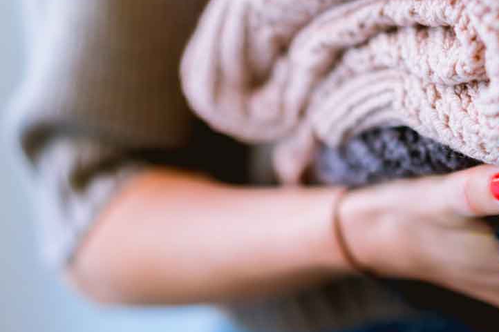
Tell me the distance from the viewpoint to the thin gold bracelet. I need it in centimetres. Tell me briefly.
Roughly 74.5 cm.

